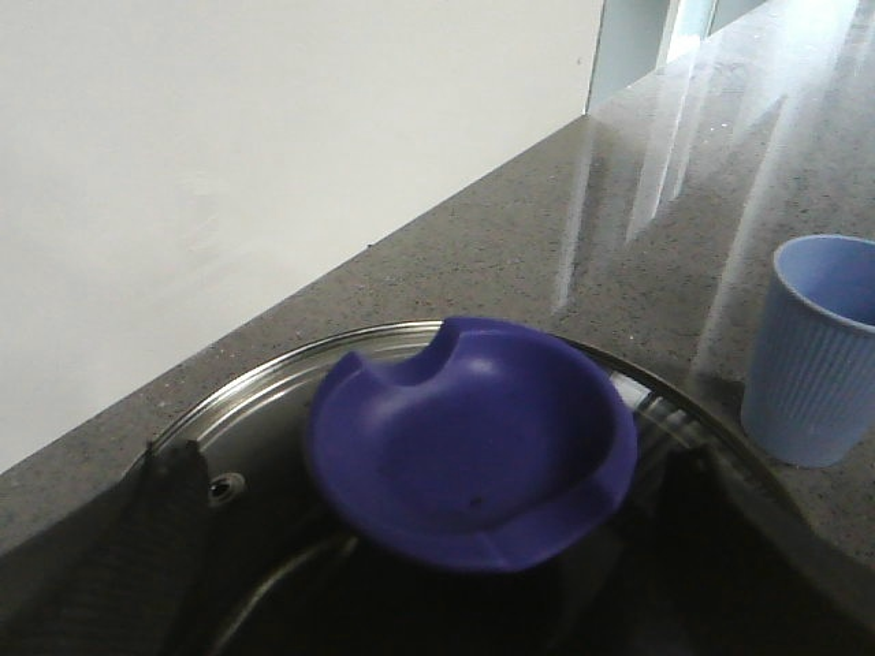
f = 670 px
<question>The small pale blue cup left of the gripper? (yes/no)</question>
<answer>no</answer>
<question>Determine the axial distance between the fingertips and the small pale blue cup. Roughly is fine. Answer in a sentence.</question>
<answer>In the pointing direction, the distance still to close between the jaws and the small pale blue cup is 20 centimeters.</answer>
